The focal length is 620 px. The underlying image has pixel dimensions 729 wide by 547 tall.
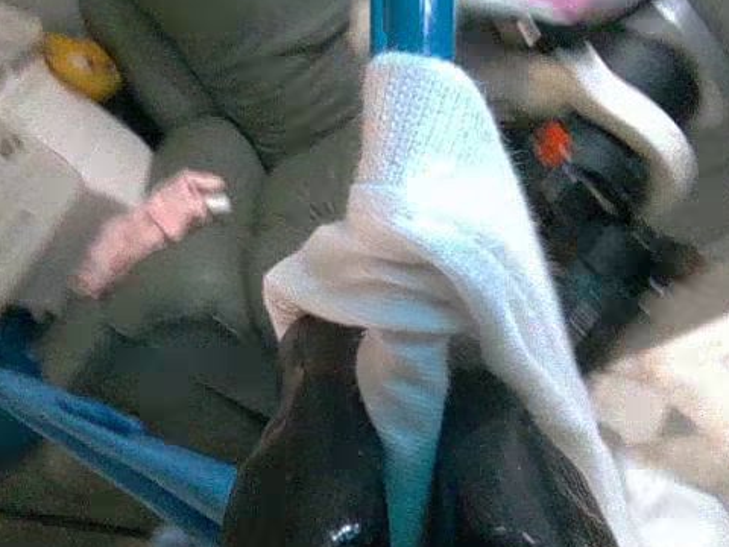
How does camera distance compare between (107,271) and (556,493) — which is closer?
(556,493)

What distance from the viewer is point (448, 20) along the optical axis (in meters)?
0.075

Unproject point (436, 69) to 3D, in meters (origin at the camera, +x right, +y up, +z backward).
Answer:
(0.008, 0.022, -0.069)

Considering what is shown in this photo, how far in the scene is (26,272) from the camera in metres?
1.043

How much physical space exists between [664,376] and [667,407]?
0.057 metres

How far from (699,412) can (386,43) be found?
1.052m

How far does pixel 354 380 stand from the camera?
67 mm

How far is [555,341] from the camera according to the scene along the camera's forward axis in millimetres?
77

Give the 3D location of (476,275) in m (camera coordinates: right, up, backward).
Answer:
(0.012, 0.000, -0.066)

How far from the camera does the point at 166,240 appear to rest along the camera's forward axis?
1.005 meters

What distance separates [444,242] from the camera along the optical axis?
64 millimetres

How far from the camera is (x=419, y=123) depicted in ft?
0.223

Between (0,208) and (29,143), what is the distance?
121 millimetres

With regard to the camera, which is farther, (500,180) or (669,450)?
(669,450)

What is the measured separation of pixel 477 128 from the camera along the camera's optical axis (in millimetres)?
71

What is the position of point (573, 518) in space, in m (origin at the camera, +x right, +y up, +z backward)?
(0.020, -0.024, -0.059)

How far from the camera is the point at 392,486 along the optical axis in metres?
0.064

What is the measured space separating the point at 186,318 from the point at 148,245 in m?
0.159

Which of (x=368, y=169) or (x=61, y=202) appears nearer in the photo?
(x=368, y=169)

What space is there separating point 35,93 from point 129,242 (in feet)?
1.242
